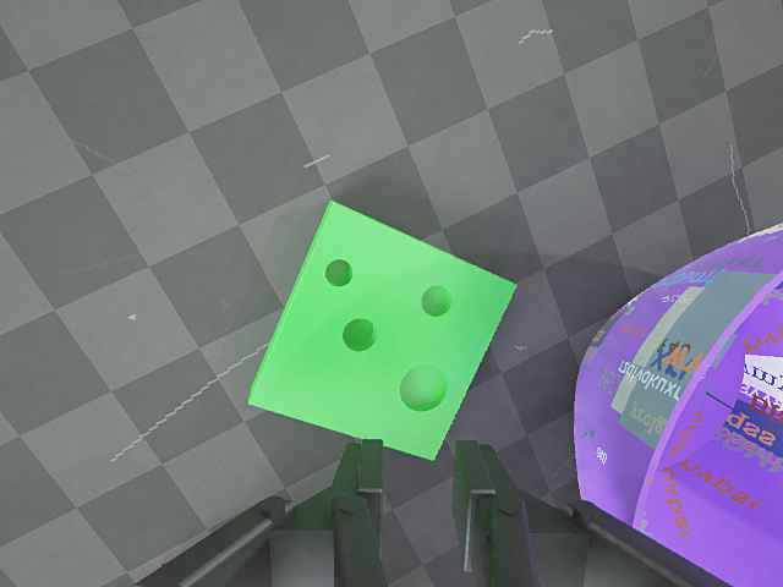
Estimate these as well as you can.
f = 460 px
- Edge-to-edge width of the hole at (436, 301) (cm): 1
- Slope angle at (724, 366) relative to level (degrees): 0
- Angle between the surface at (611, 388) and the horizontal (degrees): 66
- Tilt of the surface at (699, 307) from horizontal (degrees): 74
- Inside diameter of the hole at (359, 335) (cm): 1
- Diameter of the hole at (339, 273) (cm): 1
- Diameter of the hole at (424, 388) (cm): 2
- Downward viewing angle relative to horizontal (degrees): 73
